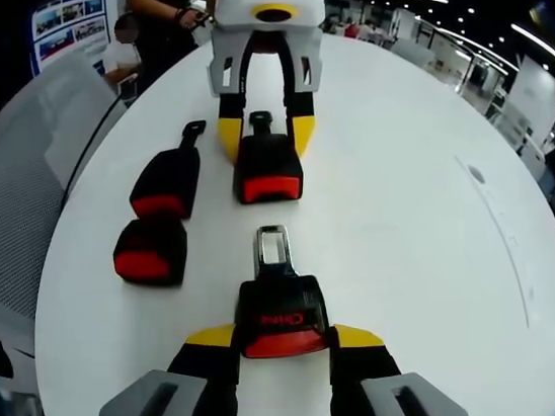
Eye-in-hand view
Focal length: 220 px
### Of the spot at (274,87) and the spot at (334,336), which sits deeper in the scene?
A) the spot at (334,336)
B) the spot at (274,87)
B

### Say the depth of the spot at (133,212).
A) 61.2cm
B) 9.3cm
C) 17.4cm
D) 32.6cm
C

### distance camera the spot at (344,240)
A) 16.7cm
B) 24.3cm
A

